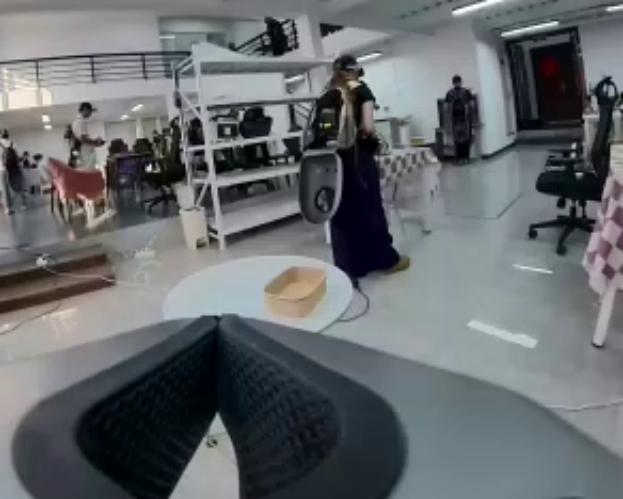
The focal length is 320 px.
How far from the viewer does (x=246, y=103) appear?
2994mm

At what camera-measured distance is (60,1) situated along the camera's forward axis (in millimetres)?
1707

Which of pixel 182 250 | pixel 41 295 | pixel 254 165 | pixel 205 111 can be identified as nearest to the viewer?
pixel 41 295

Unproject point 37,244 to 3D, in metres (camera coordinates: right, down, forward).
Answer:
(-2.658, 0.091, 2.469)

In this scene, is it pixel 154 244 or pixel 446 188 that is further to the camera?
pixel 446 188

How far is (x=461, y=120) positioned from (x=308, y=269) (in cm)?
582.3

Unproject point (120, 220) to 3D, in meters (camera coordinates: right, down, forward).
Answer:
(-2.136, -0.252, 3.209)

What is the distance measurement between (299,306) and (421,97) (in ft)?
18.965

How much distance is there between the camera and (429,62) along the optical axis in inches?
202.72

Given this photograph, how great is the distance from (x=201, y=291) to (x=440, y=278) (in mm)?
1723

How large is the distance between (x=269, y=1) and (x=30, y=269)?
13.259ft

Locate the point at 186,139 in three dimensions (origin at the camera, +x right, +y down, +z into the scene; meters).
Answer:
(-1.273, -1.119, 3.001)

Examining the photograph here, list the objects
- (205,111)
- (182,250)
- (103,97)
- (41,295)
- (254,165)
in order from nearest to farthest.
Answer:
(41,295)
(205,111)
(182,250)
(254,165)
(103,97)

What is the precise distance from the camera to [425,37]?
498.5 cm

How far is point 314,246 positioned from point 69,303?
2.063 m

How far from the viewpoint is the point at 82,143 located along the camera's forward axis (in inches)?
144.26

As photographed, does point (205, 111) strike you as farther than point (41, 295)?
Yes

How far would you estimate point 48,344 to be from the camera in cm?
151.4

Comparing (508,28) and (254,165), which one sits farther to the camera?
(508,28)

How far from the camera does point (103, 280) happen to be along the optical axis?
2.231 m

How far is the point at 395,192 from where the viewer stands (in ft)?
13.566

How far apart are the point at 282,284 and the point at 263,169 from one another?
2954 millimetres

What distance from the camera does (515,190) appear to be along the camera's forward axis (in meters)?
3.722
